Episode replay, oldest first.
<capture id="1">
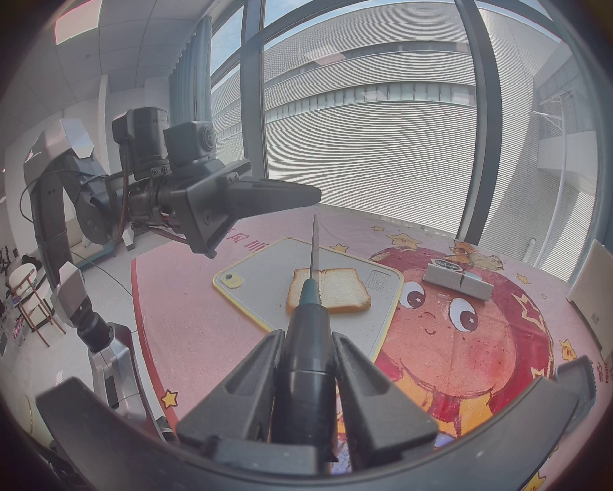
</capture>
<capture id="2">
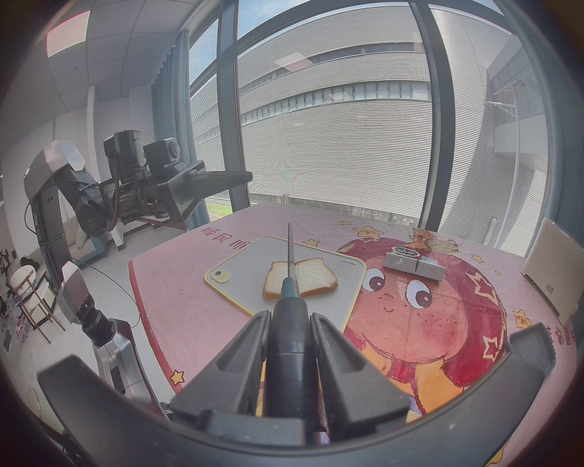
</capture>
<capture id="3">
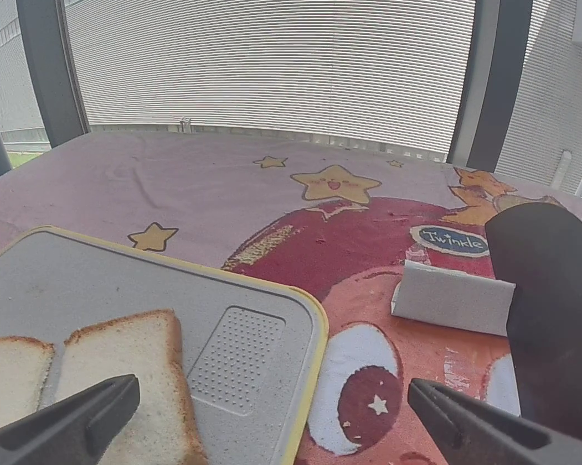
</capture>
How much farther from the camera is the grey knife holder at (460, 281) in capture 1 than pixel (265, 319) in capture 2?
12.4 cm

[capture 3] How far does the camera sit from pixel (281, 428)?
9.5 cm

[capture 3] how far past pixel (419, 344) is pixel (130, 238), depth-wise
6.5 cm

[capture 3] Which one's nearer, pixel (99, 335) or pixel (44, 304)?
Pixel (99, 335)

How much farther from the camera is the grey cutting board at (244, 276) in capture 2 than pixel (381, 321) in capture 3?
12.7 cm

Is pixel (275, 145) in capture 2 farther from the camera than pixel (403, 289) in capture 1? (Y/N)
Y

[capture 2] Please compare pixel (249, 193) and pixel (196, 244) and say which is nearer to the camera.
Pixel (196, 244)

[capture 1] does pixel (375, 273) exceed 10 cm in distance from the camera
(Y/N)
Y

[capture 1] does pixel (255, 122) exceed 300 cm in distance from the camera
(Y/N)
N

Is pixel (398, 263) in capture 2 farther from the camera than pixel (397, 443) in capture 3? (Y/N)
Y

